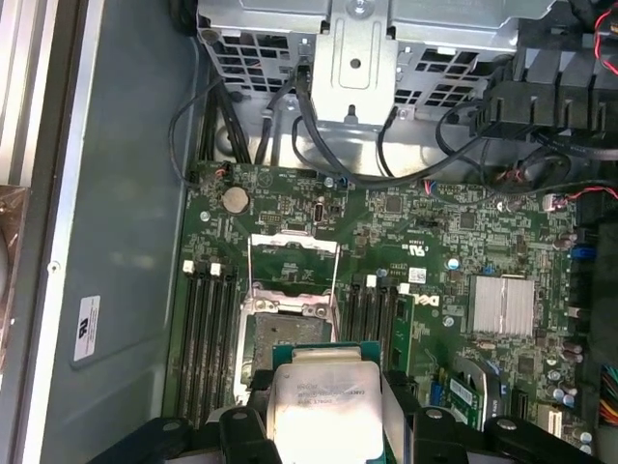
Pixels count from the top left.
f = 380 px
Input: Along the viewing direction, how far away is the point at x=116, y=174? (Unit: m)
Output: I'd estimate 0.190 metres.
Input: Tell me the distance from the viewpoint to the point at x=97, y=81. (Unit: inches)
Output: 6.3 inches from the camera.
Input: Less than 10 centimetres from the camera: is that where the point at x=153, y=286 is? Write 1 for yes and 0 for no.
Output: 0
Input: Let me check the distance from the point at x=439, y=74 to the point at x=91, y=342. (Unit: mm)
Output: It's about 267 millimetres.
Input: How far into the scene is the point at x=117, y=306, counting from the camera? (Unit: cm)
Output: Roughly 21.4 centimetres.
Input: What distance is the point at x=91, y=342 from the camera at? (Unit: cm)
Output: Close to 19.1 centimetres.
